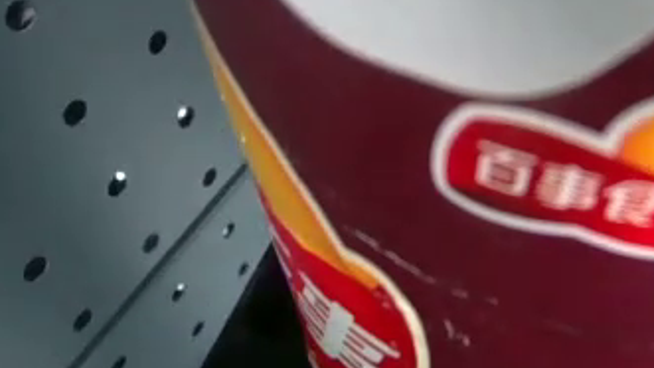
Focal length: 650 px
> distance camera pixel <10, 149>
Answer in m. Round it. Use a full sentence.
Relative to the camera, pixel <10, 149> sits at a depth of 0.14m.
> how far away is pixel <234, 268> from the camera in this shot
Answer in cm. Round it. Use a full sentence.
Pixel <234, 268> sits 24cm from the camera.
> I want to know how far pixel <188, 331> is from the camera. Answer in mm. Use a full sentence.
Pixel <188, 331> has a depth from the camera of 227mm.
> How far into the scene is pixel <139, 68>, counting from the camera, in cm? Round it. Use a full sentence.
In this image, the depth of pixel <139, 68> is roughly 16cm.
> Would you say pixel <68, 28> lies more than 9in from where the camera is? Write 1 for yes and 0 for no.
0
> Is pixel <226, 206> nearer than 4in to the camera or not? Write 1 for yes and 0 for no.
0
